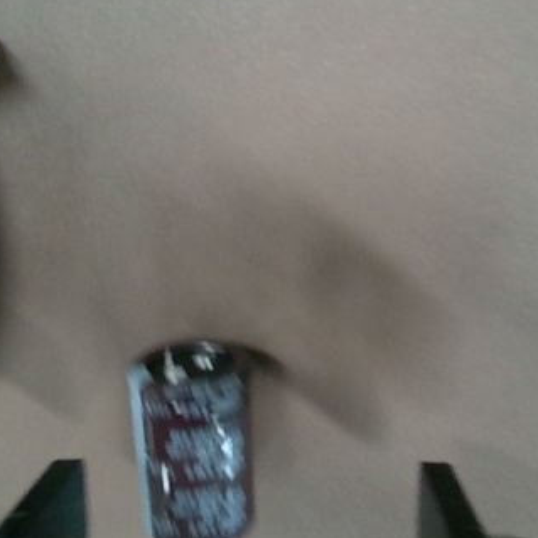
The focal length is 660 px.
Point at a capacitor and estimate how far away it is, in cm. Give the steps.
Location: (191, 385)
Edge pixels: (136, 452), (251, 448)
Size in pixels = √((251 - 136)² + (452 - 448)²) = 115 px
Actual size ≈ 2.7 cm
Distance from the camera = focal length · actual size / size in pixels = 660 · 2.7 / 115 = 15.5 cm
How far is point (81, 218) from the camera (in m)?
0.168
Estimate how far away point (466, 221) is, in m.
0.155
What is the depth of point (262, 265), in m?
0.165
